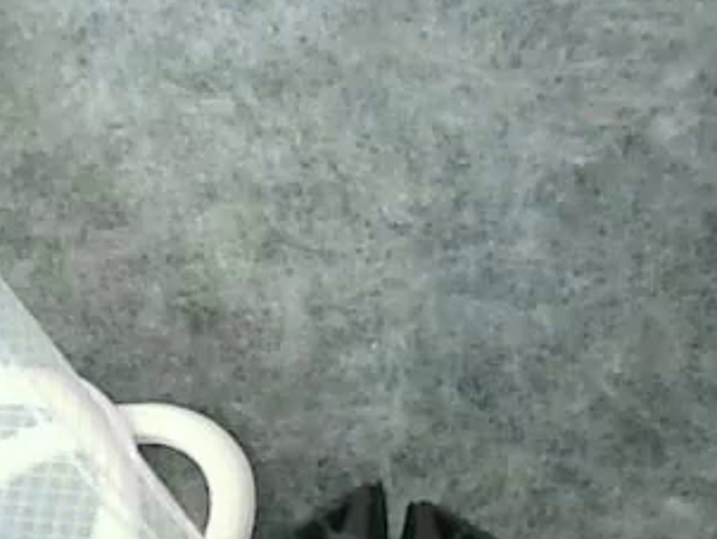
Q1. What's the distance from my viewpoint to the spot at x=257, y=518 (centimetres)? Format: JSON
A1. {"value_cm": 14.1}

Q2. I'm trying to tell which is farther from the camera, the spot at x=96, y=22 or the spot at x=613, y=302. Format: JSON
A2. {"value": "spot at x=96, y=22"}

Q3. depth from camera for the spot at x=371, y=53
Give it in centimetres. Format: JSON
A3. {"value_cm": 15.3}

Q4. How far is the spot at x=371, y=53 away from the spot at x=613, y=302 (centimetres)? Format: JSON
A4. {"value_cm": 4.9}

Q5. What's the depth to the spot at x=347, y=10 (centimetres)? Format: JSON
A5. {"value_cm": 15.5}

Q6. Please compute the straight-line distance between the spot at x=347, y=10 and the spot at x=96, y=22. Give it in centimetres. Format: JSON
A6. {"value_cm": 3.6}

